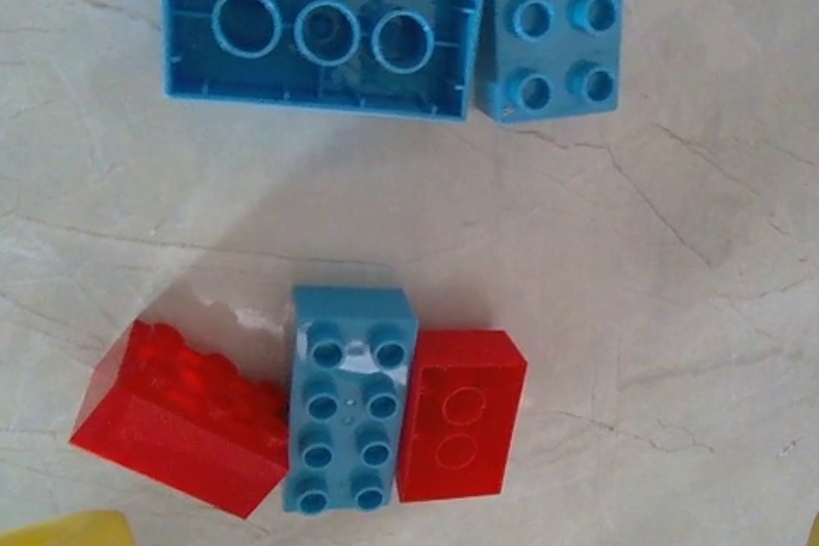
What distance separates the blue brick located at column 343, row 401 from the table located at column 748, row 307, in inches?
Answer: 5.7 inches.
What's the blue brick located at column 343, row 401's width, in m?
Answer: 0.030 metres.
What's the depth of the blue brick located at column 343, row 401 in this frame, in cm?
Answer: 18.1 centimetres.
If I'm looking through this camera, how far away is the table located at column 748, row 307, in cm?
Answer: 23.4 centimetres.
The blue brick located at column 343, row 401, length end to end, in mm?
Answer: 66 millimetres.
